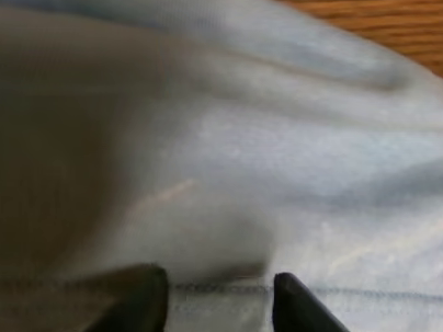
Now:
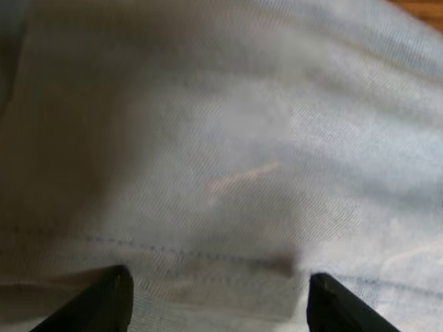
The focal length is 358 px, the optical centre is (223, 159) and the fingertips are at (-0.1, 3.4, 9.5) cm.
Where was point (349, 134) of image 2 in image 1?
[266, 141]
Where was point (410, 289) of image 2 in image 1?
[360, 293]
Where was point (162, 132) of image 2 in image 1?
[64, 161]
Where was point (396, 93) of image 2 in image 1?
[293, 97]
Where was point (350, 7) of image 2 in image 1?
[242, 15]
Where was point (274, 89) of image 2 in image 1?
[176, 107]
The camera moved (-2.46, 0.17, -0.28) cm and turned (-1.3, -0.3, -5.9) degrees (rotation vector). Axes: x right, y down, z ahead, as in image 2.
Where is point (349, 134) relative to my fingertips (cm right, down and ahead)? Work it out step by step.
Same point in image 1: (266, 141)
Lens distortion: small
Corrected for the turn = (266, 141) rotated by (1.3, 0.3, 5.9) degrees = (270, 137)
Disparity in x = 270 − 349 = -79 px
Pixels from centre = 270 − 223 = 47 px
Depth = (focal length × move right − pixels from centre × move ahead) ÷ disparity = (358 × (-2.46) − 47 × (-0.28)) ÷ (-79) = (-880.68 − (-13.16)) ÷ (-79) = -867.52 ÷ (-79) = 11.0 cm
Right of the camera = (x − centre x) × depth ÷ focal length = (349 − 223) × 11.0 ÷ 358 = 3.9 cm
Down from the camera = (y − centre y) × depth ÷ focal length = (134 − 159) × 11.0 ÷ 358 = -0.8 cm
Offset = (right, down, depth) − fingertips = (3.9, -0.8, 11.0) − (-0.1, 3.4, 9.5) = (4.0, -4.2, 1.5) cm
Is that point where the fingertips would close? no
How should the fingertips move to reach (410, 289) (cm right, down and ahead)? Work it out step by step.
Same point in image 1: (360, 293)
Lens distortion: small
Corrected for the turn = (360, 293) rotated by (1.3, 0.3, 5.9) degrees = (347, 297)
Disparity in x = 347 − 410 = -63 px
Pixels from centre = 347 − 223 = 124 px
Depth = (focal length × move right − pixels from centre × move ahead) ÷ disparity = (358 × (-2.46) − 124 × (-0.28)) ÷ (-63) = (-880.68 − (-34.72)) ÷ (-63) = -845.96 ÷ (-63) = 13.4 cm
Right of the camera = (x − centre x) × depth ÷ focal length = (410 − 223) × 13.4 ÷ 358 = 7.0 cm
Down from the camera = (y − centre y) × depth ÷ focal length = (289 − 159) × 13.4 ÷ 358 = 4.9 cm
Offset = (right, down, depth) − fingertips = (7.0, 4.9, 13.4) − (-0.1, 3.4, 9.5) = (7.1, 1.5, 3.9) cm
Is that point where the fingertips would close? no
